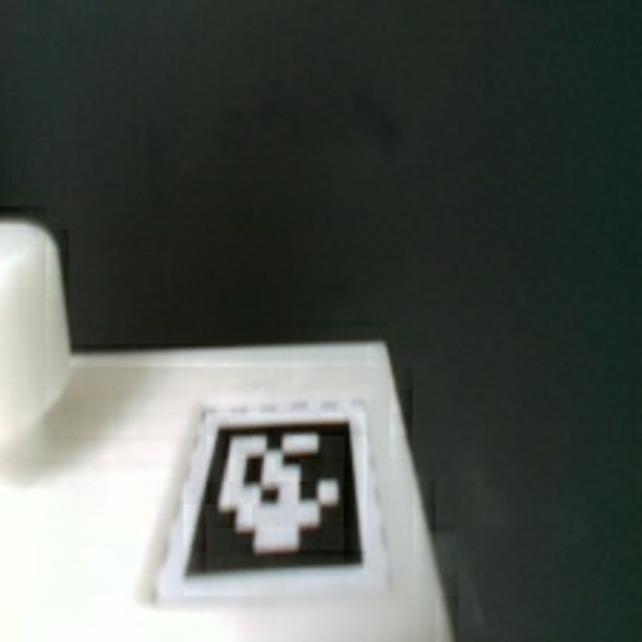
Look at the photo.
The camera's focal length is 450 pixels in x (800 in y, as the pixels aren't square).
Q1. Figure out whether pixel x=588, y=568 or pixel x=55, y=179 is nearer the camera.
A1. Pixel x=55, y=179.

Q2. Estimate the distance between the camera and pixel x=70, y=78.
A2. Approx. 12.0 cm.

Q3. i need the depth for pixel x=144, y=150
A3. Approx. 12.5 cm.

